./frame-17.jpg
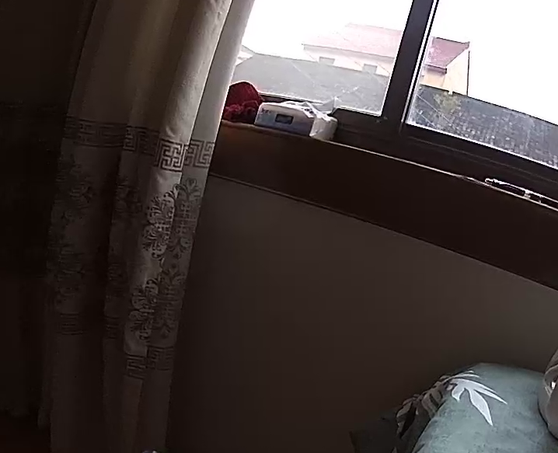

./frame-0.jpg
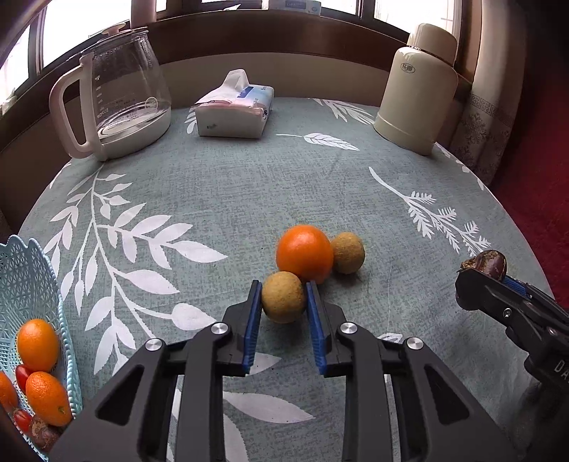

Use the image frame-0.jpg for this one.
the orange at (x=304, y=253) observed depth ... 12.7 centimetres
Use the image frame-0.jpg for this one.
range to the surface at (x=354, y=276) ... 15.4 centimetres
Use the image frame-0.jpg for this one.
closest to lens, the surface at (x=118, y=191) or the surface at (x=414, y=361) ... the surface at (x=414, y=361)
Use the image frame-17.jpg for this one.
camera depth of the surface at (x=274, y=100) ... 96.3 centimetres
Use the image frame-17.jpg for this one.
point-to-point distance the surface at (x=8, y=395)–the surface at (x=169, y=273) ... 79.7 centimetres
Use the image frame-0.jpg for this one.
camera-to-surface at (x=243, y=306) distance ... 10.0 centimetres
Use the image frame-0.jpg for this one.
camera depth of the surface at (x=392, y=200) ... 21.1 centimetres
